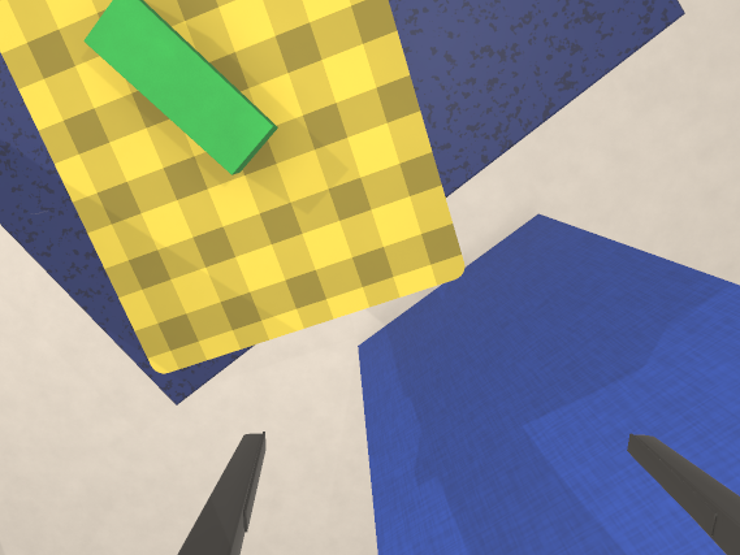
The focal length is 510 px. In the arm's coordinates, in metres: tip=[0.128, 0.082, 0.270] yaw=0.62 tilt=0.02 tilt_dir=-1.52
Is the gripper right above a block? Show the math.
Block: pixel (180, 81)
Going straight down, the gripper lands at: (373, 241)
Error right in the picture ≈ -0.138 m
Error up in the picture ≈ 0.120 m
Picture right, in the arm's axes = (cos(yaw), sin(yaw)) = (cos(0.62), sin(0.62)) = (0.814, 0.581)
Picture up, in the arm's axes = (-sin(yaw), cos(yaw)) = (-0.581, 0.814)
Move = error right × picture right + error up × picture up = -0.138 × (0.814, 0.581) + 0.120 × (-0.581, 0.814) = (-0.182, 0.018) m
New position = tip + move = (0.128, 0.082) + (-0.182, 0.018) = (-0.054, 0.100) m
Distance to move = √((-0.182)² + 0.018²) = 0.183 m
Lined up (within 0.02 m)? 0.183 ≥ 0.02, so no
